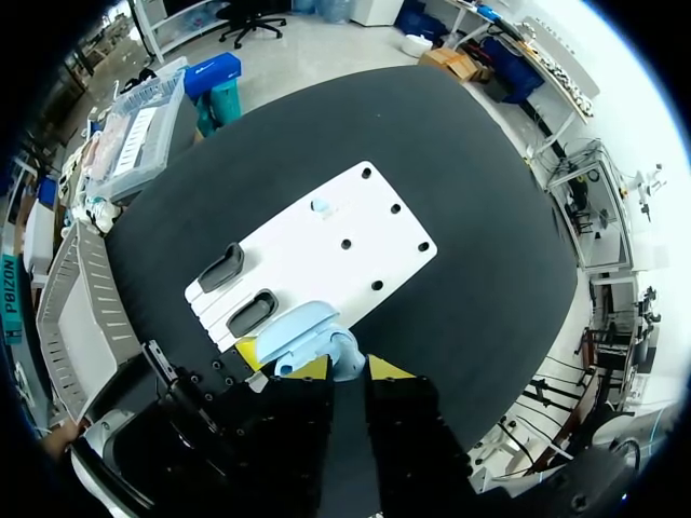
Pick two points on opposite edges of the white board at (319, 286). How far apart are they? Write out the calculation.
Physical span ≈ 15.8 cm
Endpoints: (271, 219), (349, 326)
Span in pixels = sqrt((349 - 271)^2 + (326 - 219)^2) = 132 px
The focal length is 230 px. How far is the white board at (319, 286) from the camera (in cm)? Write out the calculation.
Depth = focal length * physical span / span in pixels = 230 * 15.8 / 132 = 27.5 cm
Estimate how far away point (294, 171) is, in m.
0.274
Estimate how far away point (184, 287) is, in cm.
23.7
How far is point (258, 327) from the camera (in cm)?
24.2
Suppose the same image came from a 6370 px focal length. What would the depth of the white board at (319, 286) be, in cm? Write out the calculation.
Depth = focal length * physical span / span in pixels = 6370 * 15.8 / 132 = 762.5 cm
